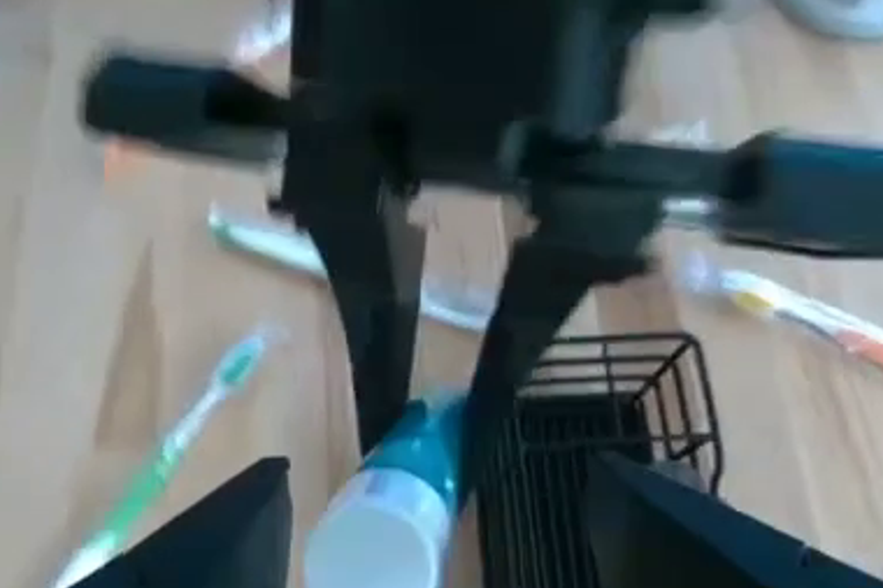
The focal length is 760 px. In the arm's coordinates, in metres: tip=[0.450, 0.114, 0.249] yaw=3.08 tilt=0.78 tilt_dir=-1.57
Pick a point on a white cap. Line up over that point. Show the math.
White cap: pixel (377, 540)
Where the gripper would land: (449, 506)
Offset right in the picture: about -0.012 m
Offset up in the picture: about -0.006 m
Picture right, in the arm's axes = (cos(yaw), sin(yaw)) = (cos(3.08), sin(3.08)) = (-0.998, 0.062)
Picture up, in the arm's axes = (-sin(yaw), cos(yaw)) = (-0.062, -0.998)
Move = offset right * picture right + offset up * picture up = -0.012 * (-0.998, 0.062) + (-0.006) * (-0.062, -0.998) = (0.012, 0.005) m
Goal = tip + move = (0.450, 0.114) + (0.012, 0.005) = (0.462, 0.119) m
Length of the move = sqrt(0.012^2 + 0.005^2) = 0.013 m
Already lined up (within 0.02 m)? 0.013 < 0.02, so yes
